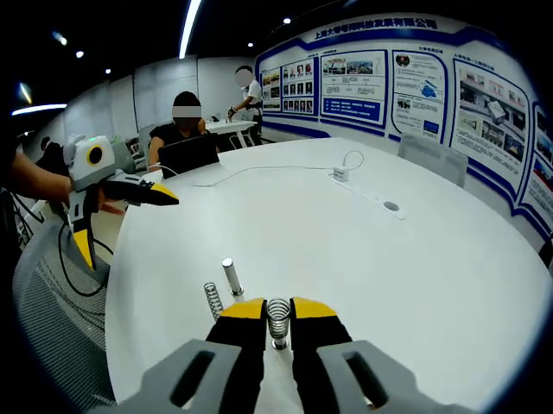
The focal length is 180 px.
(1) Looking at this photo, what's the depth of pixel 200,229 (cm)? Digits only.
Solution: 31.8
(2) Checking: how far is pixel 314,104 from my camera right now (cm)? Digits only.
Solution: 260.7
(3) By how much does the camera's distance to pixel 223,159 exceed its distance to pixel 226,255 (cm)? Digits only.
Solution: 41.9
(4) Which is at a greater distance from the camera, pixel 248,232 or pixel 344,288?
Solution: pixel 248,232
